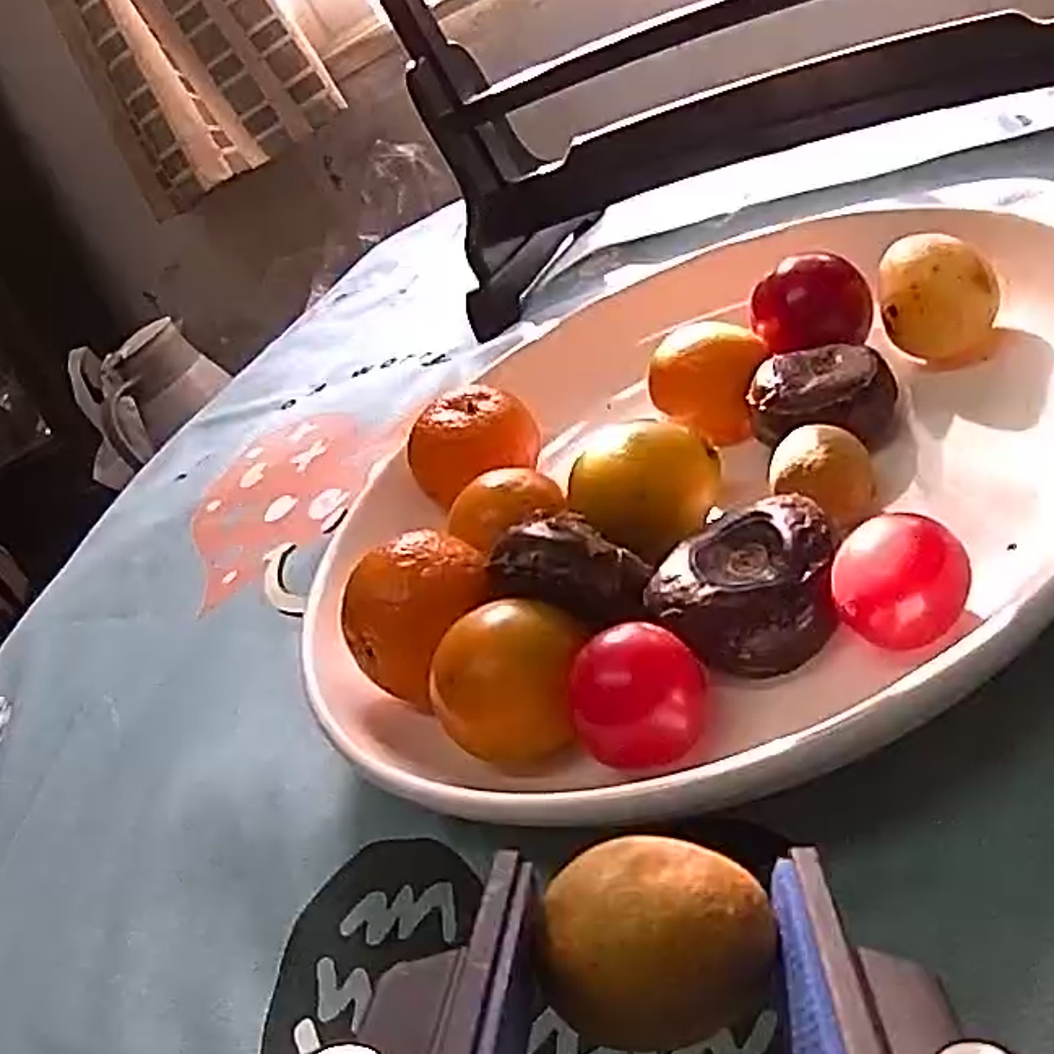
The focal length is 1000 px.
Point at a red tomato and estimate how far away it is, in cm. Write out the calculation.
Position in the image: (897, 577)
Opposite edges: (866, 638), (936, 523)
Apparent size = sqrt((936 - 866)^2 + (638 - 523)^2) = 135 px
Actual size: about 2.8 cm
Depth = focal length * actual size / apparent size = 1000 * 2.8 / 135 = 20.7 cm
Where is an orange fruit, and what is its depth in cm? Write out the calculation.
Position in the image: (410, 585)
Opposite edges: (369, 677), (444, 535)
Apparent size = sqrt((444 - 369)^2 + (677 - 535)^2) = 161 px
Actual size: about 4.2 cm
Depth = focal length * actual size / apparent size = 1000 * 4.2 / 161 = 26.1 cm
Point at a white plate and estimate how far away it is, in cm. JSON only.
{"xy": [1032, 452], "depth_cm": 24.3}
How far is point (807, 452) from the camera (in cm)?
24.5
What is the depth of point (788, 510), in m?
0.227
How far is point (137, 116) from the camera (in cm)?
98.0
